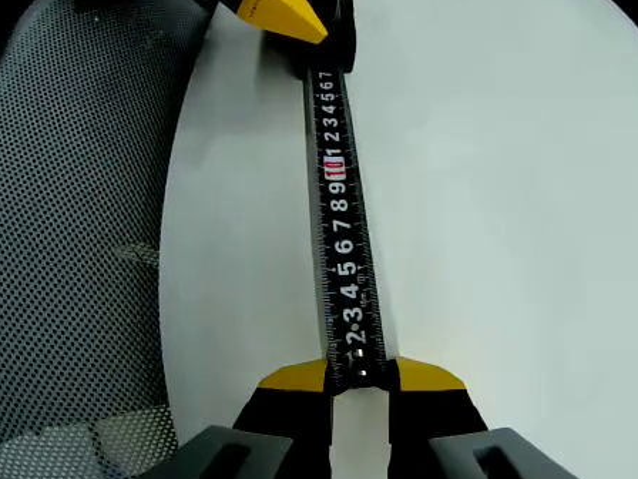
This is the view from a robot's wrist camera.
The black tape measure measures 23 mm across.
